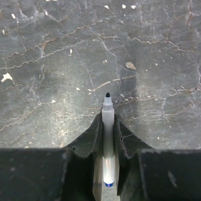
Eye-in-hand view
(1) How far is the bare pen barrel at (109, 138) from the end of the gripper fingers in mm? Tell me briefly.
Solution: Roughly 23 millimeters.
